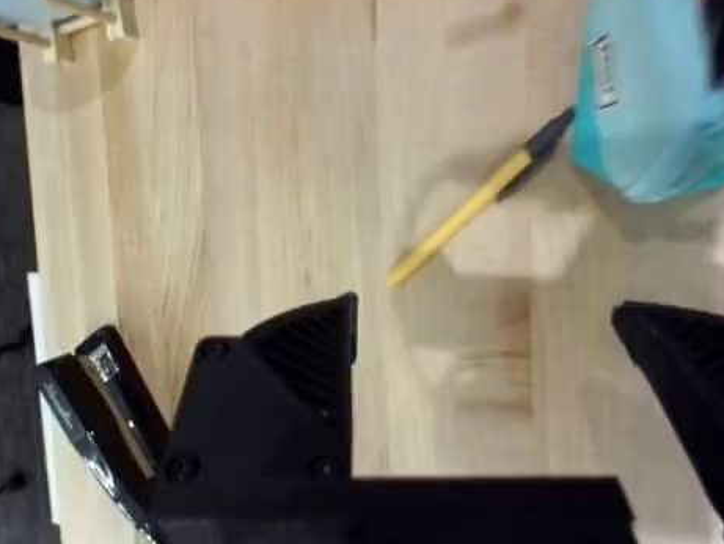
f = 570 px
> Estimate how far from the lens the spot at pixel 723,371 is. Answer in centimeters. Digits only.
15.9
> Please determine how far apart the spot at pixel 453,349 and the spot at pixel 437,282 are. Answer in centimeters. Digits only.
4.3
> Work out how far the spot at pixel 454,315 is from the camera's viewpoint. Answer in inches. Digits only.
13.9
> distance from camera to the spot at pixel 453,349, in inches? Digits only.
14.0
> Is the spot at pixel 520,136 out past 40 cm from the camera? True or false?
False
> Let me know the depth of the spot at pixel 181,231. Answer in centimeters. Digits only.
42.8
